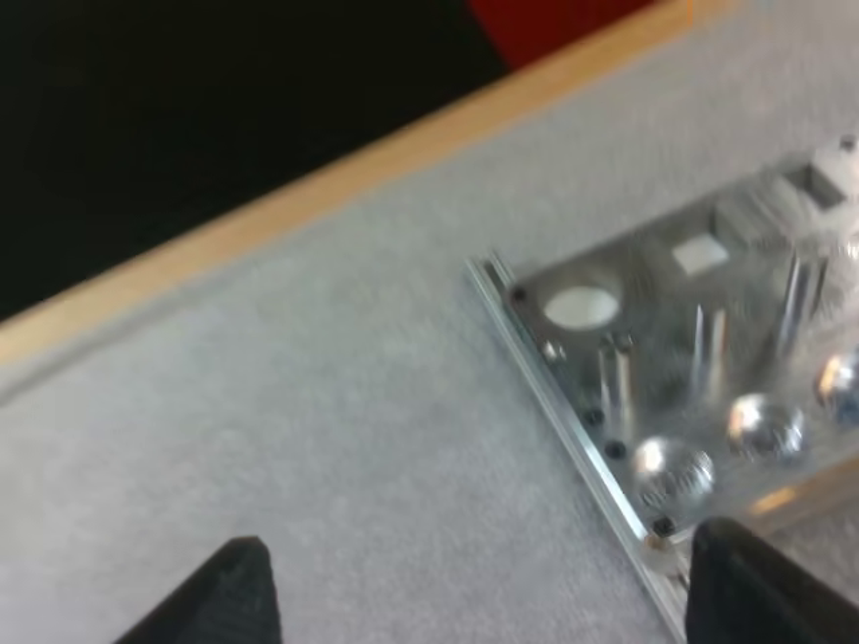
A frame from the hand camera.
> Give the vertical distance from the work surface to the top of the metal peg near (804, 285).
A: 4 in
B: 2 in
A
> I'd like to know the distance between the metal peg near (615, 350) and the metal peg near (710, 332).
2 in
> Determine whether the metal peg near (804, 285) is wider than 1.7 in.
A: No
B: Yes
A
